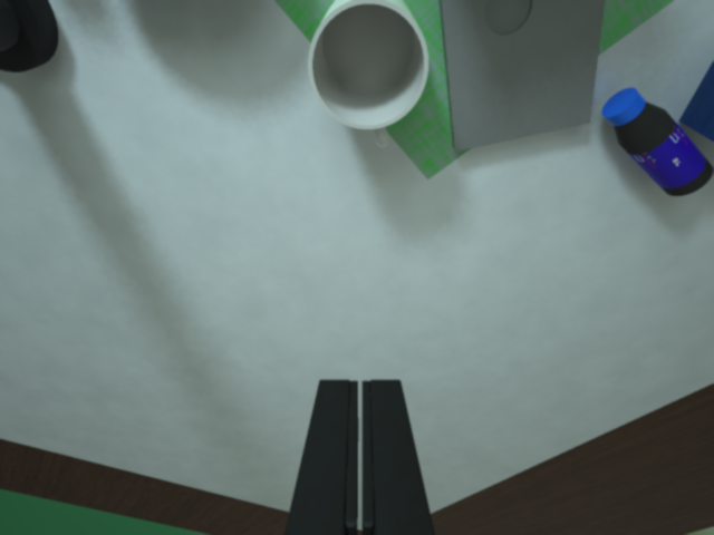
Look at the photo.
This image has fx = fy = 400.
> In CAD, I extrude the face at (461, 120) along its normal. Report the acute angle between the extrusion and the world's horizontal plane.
90 degrees
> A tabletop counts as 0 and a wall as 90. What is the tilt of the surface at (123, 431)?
0 degrees
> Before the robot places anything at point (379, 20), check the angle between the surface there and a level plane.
0 degrees
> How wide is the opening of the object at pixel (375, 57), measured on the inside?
7.9 cm
